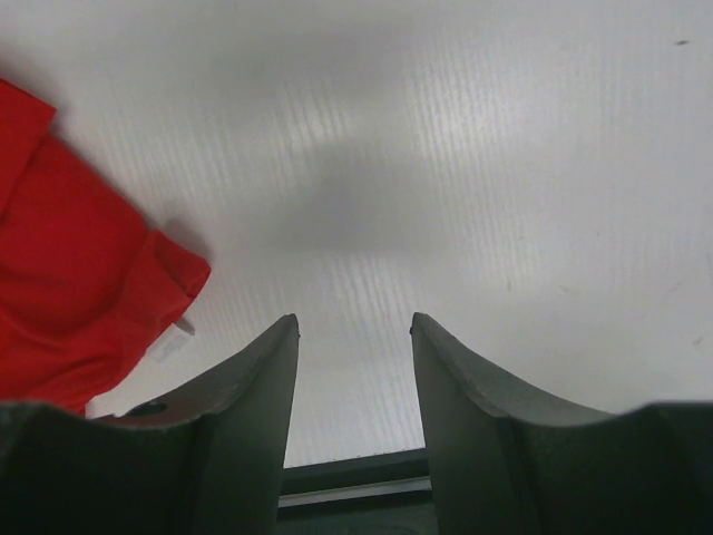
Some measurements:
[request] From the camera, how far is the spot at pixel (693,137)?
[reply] 7.1 in
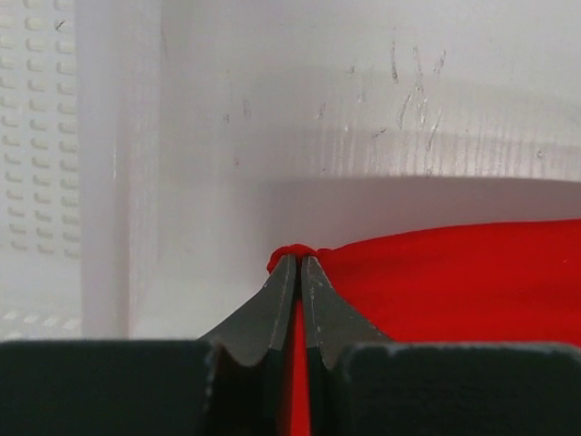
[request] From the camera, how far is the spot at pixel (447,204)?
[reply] 7.9 in
